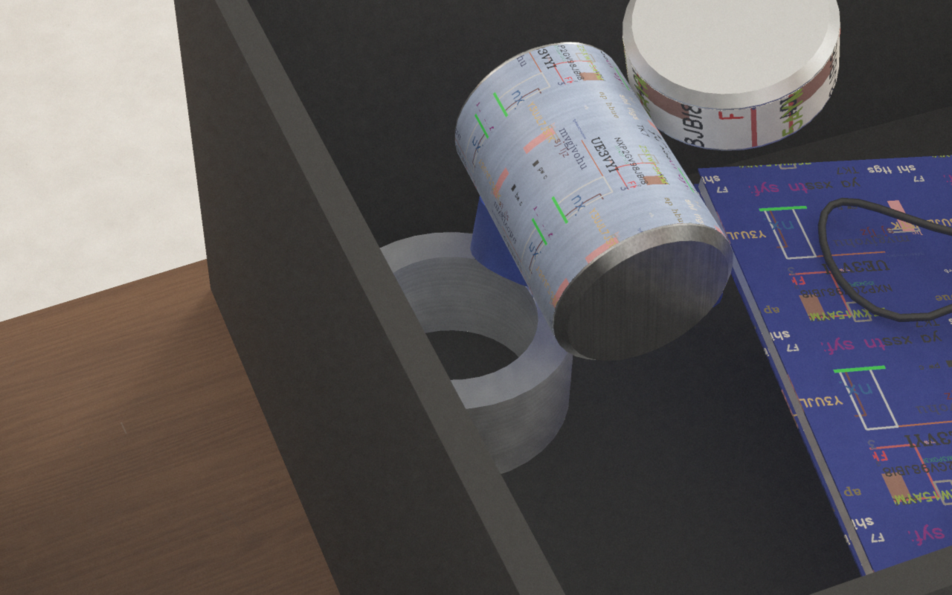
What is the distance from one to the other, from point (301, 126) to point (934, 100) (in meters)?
0.47

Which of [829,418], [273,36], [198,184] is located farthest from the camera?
[198,184]

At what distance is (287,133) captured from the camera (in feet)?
1.88

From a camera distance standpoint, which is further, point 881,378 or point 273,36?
point 273,36

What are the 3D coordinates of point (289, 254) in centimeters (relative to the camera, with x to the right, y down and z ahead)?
(-6.7, -1.5, 61.7)

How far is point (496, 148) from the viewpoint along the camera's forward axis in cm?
65.8

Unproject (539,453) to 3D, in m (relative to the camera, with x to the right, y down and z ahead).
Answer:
(0.028, 0.069, 0.758)

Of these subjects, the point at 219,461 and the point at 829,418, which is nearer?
the point at 829,418

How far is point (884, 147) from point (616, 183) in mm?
335

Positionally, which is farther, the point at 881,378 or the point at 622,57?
the point at 622,57

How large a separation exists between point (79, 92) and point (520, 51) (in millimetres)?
1663

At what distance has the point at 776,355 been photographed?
0.69 metres

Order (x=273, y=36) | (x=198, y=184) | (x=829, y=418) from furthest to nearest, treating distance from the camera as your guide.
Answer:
(x=198, y=184)
(x=273, y=36)
(x=829, y=418)

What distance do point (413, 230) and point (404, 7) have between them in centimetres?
13.4

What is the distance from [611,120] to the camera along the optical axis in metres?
0.65

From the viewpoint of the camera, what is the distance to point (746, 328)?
32.10 inches

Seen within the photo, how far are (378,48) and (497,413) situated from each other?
0.565 ft

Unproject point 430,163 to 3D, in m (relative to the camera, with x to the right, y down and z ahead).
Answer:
(-0.022, -0.064, 0.818)

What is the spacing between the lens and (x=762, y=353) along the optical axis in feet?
2.64

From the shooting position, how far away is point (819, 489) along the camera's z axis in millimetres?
746

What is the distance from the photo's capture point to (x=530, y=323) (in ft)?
2.53

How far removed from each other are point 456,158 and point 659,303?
0.686 ft

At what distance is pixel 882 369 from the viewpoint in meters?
0.69
